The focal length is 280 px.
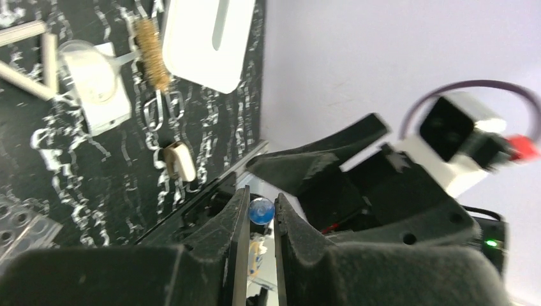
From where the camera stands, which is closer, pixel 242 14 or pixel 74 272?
pixel 74 272

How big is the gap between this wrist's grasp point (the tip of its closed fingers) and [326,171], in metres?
0.10

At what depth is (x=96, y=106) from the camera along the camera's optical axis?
1.029ft

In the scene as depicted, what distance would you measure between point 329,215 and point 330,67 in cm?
52.5

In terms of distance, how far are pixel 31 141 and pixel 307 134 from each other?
1.990 feet

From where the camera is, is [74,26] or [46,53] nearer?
[46,53]

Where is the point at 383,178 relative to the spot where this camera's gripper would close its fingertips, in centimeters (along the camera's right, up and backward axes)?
(9.7, -0.1, -7.1)

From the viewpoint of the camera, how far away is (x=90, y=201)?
1.122ft

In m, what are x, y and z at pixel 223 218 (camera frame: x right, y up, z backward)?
(-0.015, -0.022, -0.096)

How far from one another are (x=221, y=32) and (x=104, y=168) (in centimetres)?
29.5

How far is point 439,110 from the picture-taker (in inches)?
8.30

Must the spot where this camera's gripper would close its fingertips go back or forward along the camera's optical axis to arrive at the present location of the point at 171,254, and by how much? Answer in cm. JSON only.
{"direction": "back", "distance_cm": 11.4}

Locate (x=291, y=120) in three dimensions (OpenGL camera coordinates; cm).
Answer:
(7.3, 9.9, -76.6)

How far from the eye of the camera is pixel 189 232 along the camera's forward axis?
0.54 meters

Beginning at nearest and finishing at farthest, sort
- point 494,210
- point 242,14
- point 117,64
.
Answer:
1. point 117,64
2. point 242,14
3. point 494,210

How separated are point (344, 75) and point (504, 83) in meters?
0.32

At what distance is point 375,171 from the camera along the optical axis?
0.23 m

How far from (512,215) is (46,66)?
873 mm

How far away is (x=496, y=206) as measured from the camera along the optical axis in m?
0.62

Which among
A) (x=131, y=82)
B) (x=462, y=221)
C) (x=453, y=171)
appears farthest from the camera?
(x=131, y=82)

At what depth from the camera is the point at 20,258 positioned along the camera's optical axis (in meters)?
0.03

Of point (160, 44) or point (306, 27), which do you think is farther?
point (306, 27)

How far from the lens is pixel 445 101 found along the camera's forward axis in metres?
0.21

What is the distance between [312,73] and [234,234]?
2.184 feet

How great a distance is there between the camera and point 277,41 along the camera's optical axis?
0.70m

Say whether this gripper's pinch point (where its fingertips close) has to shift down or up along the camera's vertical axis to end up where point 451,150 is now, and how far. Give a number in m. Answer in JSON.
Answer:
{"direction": "up", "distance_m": 0.021}

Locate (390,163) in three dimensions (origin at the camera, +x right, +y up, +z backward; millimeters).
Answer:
(102, -6, -225)
